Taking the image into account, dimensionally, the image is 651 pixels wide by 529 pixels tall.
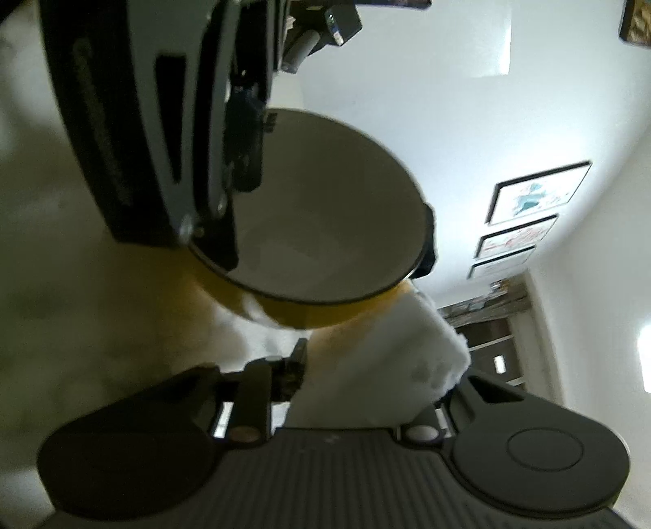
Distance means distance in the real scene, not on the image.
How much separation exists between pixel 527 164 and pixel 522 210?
1.756 feet

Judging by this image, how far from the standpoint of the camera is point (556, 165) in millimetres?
1286

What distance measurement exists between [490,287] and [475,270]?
1.05 metres

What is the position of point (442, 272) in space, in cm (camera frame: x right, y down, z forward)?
(95.6, 0.5, 261.4)

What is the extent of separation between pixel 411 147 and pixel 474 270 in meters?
1.97

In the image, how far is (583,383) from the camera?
8.680ft

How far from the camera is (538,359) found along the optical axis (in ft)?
12.69

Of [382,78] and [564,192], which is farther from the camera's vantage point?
[564,192]

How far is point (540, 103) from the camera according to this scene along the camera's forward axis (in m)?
0.88

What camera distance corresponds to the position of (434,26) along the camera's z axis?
0.60m

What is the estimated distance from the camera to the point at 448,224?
1756mm

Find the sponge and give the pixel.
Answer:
(378, 358)

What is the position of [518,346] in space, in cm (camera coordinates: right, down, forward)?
(294.5, 120.0, 414.4)

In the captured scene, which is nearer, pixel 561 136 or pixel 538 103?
pixel 538 103

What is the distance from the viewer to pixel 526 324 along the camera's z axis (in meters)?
4.12

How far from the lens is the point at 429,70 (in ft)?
2.49

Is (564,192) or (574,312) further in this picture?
(574,312)

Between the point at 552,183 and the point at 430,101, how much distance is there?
1.14m
